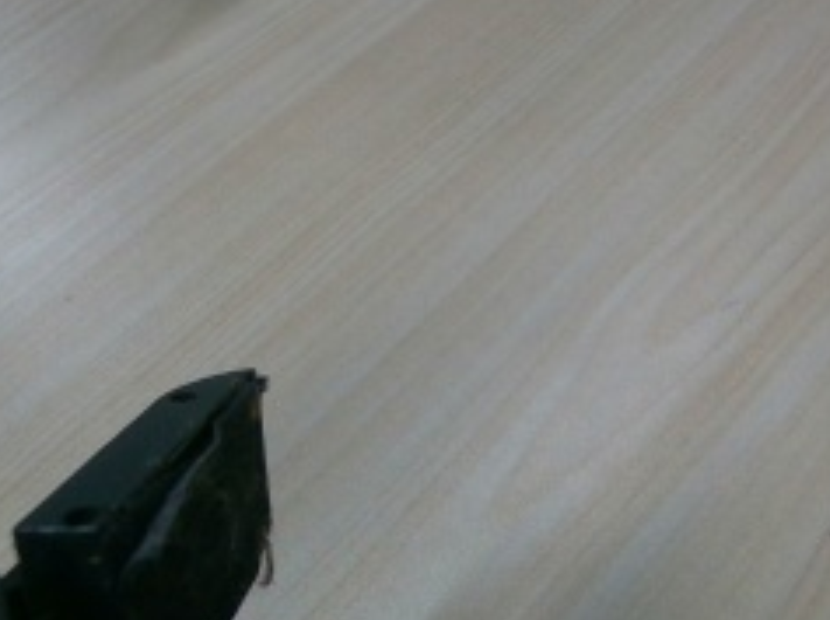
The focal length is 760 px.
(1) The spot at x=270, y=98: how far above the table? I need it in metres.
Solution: 0.000
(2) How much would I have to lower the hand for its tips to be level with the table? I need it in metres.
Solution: 0.039
